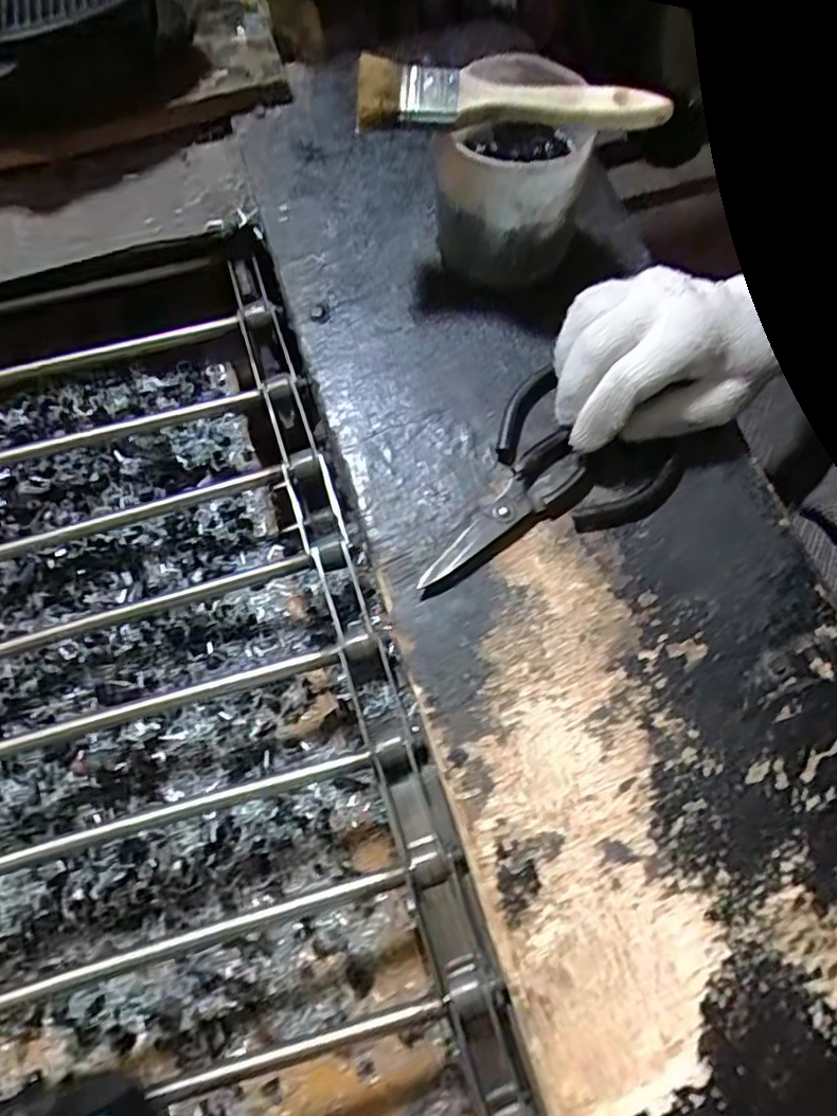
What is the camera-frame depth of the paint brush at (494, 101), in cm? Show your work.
Opposite edges: (357, 97), (673, 103)
Physical size parallel to the image plane ≈ 16.7 cm
Apparent size = √((673 - 357)² + (103 - 97)²) = 316 px
Focal length ≈ 680 px
Depth = focal length × physical size / apparent size = 680 × 16.7 / 316 = 35.9 cm
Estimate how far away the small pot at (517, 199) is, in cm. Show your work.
Opposite edges: (535, 53), (479, 285)
Physical size parallel to the image plane ≈ 14.4 cm
Apparent size = √((535 - 479)² + (285 - 53)²) = 239 px
Depth = focal length × physical size / apparent size = 680 × 14.4 / 239 = 41.0 cm
